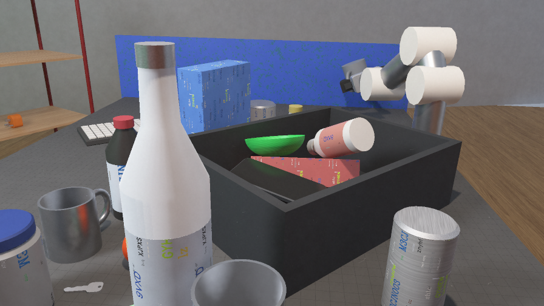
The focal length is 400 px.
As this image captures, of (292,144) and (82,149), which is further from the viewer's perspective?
(82,149)

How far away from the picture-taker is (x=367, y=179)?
0.516 m

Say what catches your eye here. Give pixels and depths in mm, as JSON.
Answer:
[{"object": "can", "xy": [419, 257], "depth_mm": 400}, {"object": "key", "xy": [88, 288], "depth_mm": 480}, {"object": "bowl", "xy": [275, 145], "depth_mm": 648}, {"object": "phone", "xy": [276, 180], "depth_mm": 598}]

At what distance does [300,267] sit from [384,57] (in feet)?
3.288

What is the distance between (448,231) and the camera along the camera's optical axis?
1.305 feet

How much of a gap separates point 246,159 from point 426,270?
1.076ft

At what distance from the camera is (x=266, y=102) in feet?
3.088

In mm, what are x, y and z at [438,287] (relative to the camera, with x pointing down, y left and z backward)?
(140, -173, -412)

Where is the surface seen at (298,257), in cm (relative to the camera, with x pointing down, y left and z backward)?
(12.4, -3.1, -46.8)

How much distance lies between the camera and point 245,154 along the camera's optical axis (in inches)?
29.43

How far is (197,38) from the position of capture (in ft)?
4.389

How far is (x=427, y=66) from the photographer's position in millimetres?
790

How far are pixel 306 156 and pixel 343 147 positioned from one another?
232 mm

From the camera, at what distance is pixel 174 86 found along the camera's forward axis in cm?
31.1

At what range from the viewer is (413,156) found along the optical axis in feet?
1.964

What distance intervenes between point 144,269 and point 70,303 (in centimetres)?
19.3

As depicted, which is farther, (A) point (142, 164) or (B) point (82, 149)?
(B) point (82, 149)

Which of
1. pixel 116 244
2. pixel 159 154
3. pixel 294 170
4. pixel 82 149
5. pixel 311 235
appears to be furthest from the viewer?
pixel 82 149
